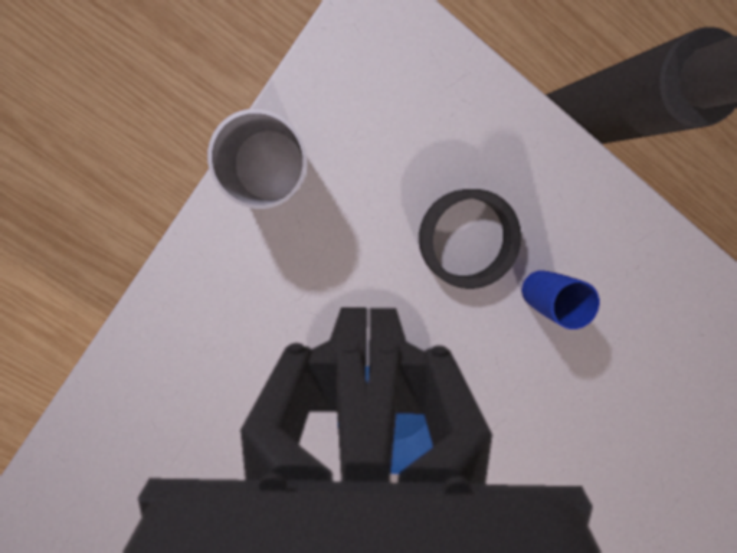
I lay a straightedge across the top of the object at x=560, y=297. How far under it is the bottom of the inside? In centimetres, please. 6.4
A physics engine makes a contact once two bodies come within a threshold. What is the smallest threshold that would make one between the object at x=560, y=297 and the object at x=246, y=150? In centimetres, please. 23.6
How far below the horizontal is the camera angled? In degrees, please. 78
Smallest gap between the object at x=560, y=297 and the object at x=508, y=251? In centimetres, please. 2.8
